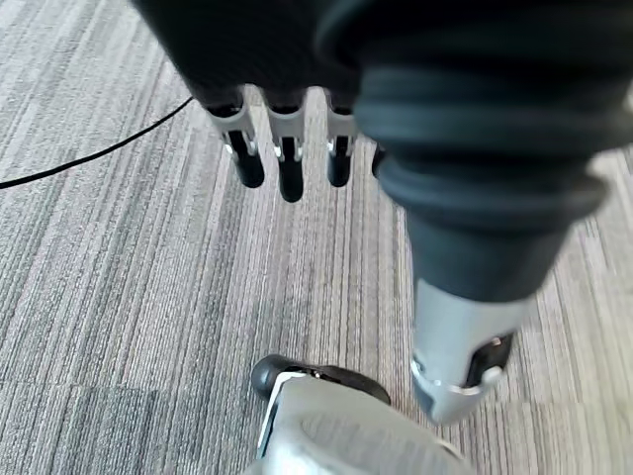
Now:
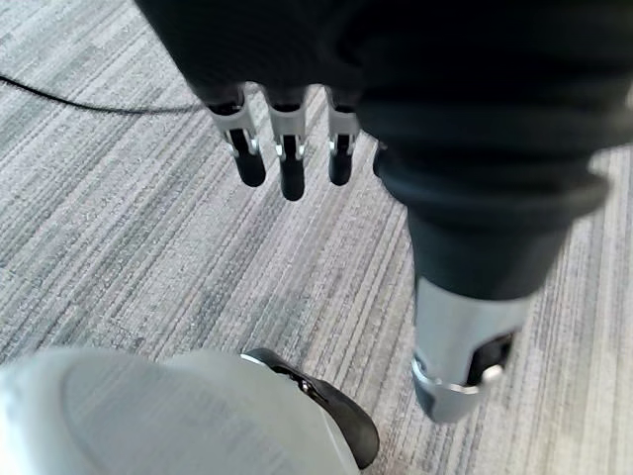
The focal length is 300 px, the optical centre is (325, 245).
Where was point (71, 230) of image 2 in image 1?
[41, 318]
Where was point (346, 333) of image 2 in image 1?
[335, 316]
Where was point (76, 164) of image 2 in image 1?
[17, 252]
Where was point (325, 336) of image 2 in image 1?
[319, 324]
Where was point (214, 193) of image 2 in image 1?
[169, 234]
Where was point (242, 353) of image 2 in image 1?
[252, 368]
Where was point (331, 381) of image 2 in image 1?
[336, 360]
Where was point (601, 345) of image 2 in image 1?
hidden
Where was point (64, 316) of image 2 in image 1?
[72, 399]
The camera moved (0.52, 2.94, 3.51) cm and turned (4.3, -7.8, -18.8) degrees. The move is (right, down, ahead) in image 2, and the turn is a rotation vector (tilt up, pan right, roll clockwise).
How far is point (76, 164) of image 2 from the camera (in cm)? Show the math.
Match in image 1: (17, 252)
Lens distortion: small
Corrected for the turn = (17, 252) rotated by (-4.3, 7.8, 18.8) degrees = (101, 190)
Shift in y = 190 - 164 = 26 px
Pixels from centre = 190 - 245 = -55 px
Depth = (focal length × move down - pixels from centre × move ahead) / shift = (300 × 2.94 - (-55) × 3.51) / 26 = (882 - (-193.05)) / 26 = 1075.05 / 26 = 41.3 cm
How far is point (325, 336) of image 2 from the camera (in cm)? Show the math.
Match in image 1: (319, 324)
Lens distortion: small
Corrected for the turn = (319, 324) rotated by (-4.3, 7.8, 18.8) degrees = (330, 349)
Shift in y = 349 - 336 = 13 px
Pixels from centre = 349 - 245 = 104 px
Depth = (focal length × move down - pixels from centre × move ahead) / shift = (300 × 2.94 - 104 × 3.51) / 13 = (882 - 365.04) / 13 = 516.96 / 13 = 39.8 cm
